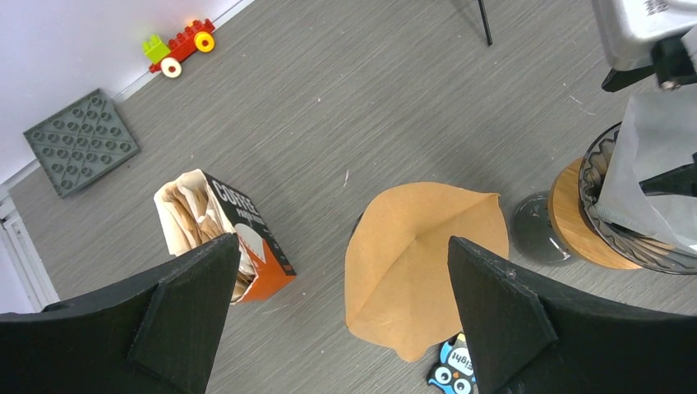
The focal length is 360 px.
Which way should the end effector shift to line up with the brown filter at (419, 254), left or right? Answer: right
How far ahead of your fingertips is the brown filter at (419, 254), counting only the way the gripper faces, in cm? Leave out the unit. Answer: 6.4
